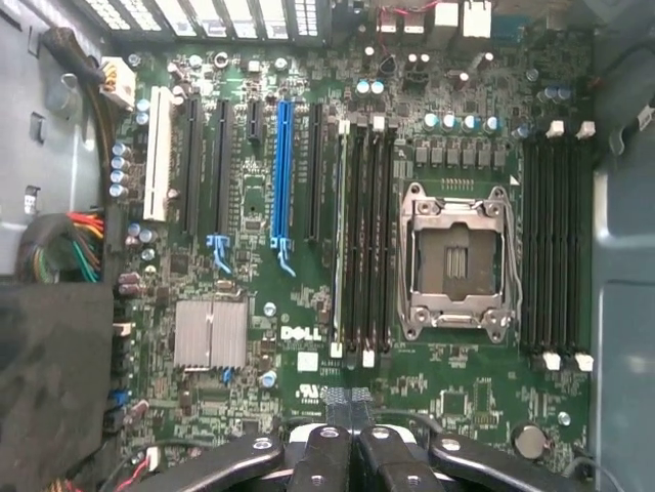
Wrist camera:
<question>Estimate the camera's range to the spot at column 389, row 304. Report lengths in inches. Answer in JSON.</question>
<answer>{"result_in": 10.3}</answer>
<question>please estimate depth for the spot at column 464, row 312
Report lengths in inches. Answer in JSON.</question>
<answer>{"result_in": 10.3}</answer>
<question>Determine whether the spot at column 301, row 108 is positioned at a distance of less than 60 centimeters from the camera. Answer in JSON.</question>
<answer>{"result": true}</answer>
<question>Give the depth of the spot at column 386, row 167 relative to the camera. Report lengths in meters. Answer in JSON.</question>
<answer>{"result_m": 0.266}</answer>
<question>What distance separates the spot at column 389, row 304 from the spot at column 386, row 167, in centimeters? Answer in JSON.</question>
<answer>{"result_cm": 9.0}</answer>
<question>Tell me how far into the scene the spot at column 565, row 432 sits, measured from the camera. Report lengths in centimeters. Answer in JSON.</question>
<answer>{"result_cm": 26.2}</answer>
